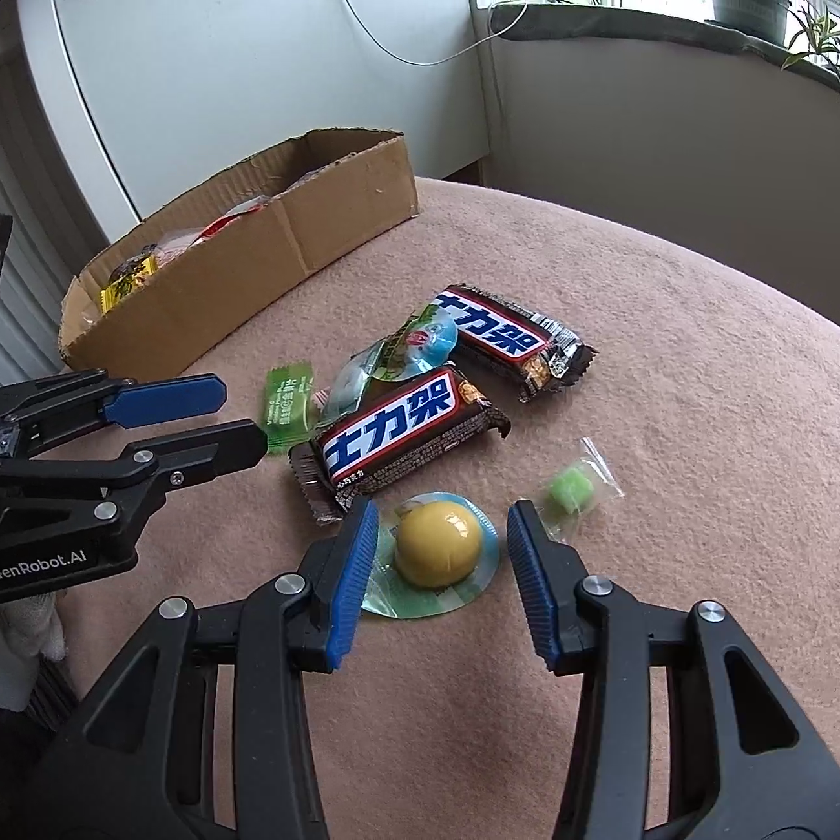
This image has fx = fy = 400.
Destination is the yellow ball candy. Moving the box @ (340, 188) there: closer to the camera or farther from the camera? closer
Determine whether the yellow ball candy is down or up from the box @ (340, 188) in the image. down
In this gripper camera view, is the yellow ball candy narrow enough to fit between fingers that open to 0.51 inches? no
